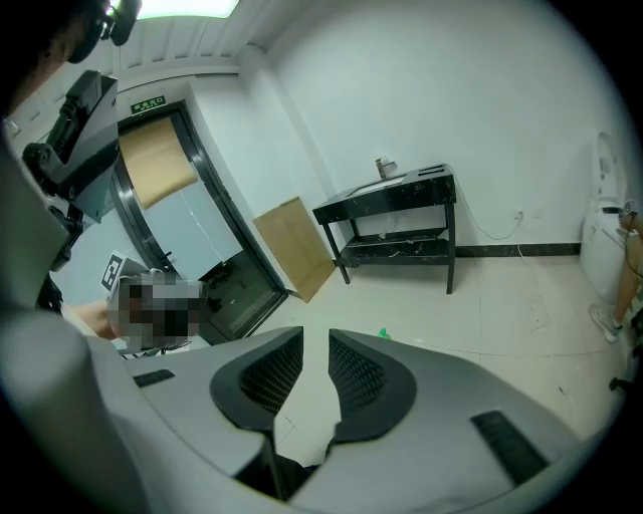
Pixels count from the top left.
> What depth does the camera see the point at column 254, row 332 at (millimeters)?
1471 millimeters
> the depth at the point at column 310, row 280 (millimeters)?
1626 millimeters
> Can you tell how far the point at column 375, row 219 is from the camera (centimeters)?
143.3 centimeters
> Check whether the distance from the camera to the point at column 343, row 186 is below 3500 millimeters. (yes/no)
Yes
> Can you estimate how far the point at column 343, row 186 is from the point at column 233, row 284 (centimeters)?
149.4 centimeters
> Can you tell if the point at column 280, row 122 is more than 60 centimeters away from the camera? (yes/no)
Yes
